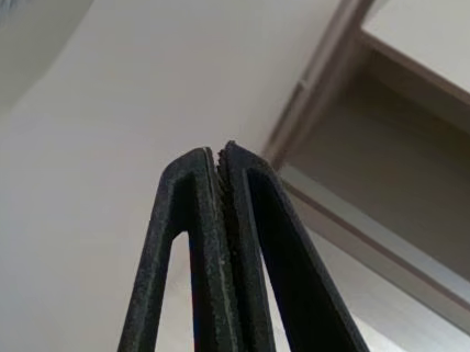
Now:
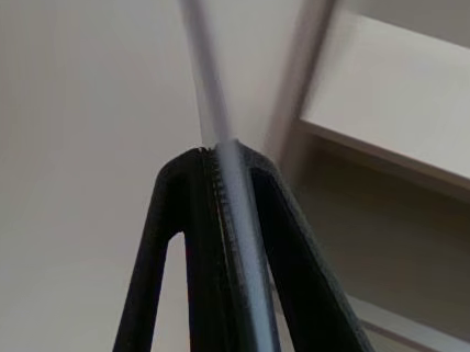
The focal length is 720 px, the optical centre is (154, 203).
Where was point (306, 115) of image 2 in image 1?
[365, 24]
